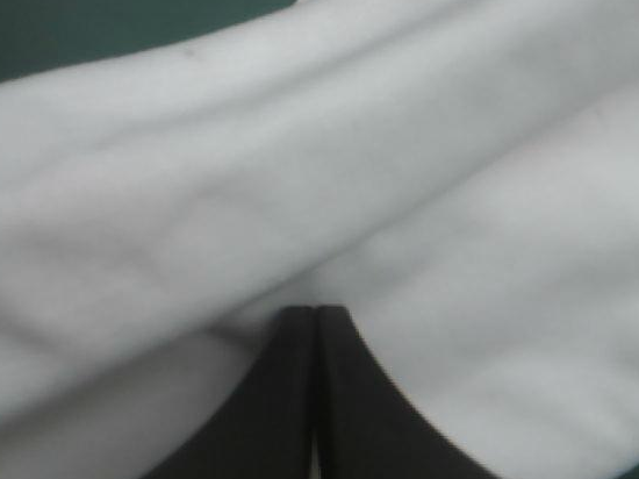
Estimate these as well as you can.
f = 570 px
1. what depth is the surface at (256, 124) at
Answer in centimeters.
approx. 11.0 cm
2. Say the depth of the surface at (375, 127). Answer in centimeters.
approx. 11.6 cm
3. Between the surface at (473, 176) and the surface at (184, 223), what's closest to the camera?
the surface at (184, 223)
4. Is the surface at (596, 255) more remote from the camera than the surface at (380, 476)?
yes
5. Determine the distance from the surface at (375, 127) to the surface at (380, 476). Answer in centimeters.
approx. 7.0 cm
